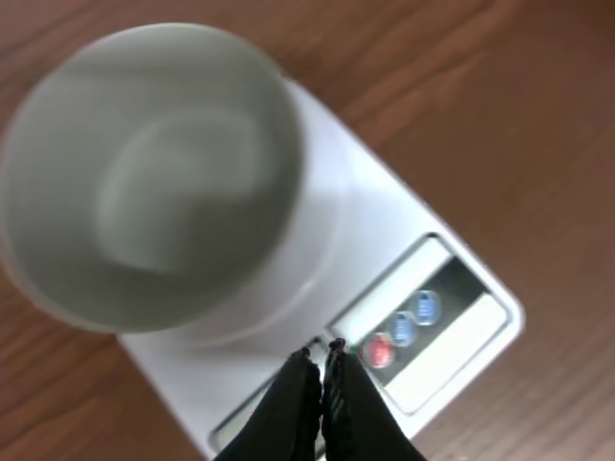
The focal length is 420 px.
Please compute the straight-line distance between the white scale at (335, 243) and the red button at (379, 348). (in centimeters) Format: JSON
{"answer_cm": 5.2}

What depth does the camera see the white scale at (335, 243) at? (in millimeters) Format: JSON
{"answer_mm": 197}

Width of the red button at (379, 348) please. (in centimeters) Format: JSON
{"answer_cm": 1.5}

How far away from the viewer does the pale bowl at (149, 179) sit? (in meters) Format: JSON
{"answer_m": 0.198}

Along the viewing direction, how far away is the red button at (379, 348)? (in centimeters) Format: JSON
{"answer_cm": 19.0}

